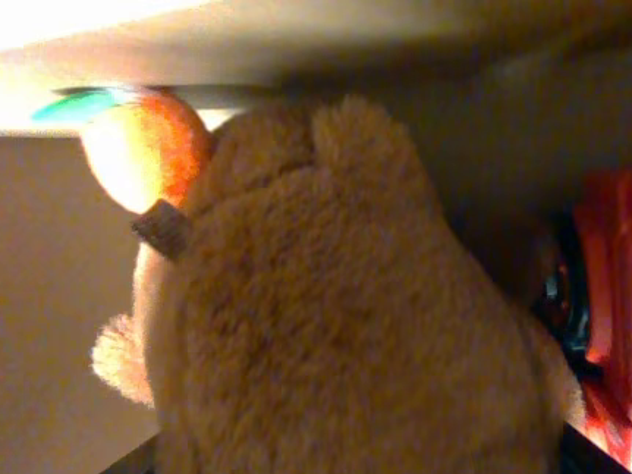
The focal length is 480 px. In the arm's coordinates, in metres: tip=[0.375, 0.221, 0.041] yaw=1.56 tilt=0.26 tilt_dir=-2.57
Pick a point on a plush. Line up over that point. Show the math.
Plush: at (357, 386)
Spot straight below the gripper: (396, 341)
Error right in the image ≈ 0.002 m
Error up in the image ≈ 0.023 m, after correcting for the viewing angle (in raw pixels, the point is below the landing spot)
Image right, in the arm's axes = (cos(yaw), sin(yaw)) = (cos(1.56), sin(1.56)) = (0.011, 1.000)
Image up, in the arm's axes = (-sin(yaw), cos(yaw)) = (-1.000, 0.011)
Move = error right * image right + error up * image up = 0.002 * (0.011, 1.000) + 0.023 * (-1.000, 0.011) = (-0.023, 0.002) m
New position = tip + move = (0.375, 0.221) + (-0.023, 0.002) = (0.352, 0.223) m
Distance to move = sqrt((-0.023)^2 + 0.002^2) = 0.023 m
Lined up before the move (within 0.02 m)? 0.023 >= 0.02, so no
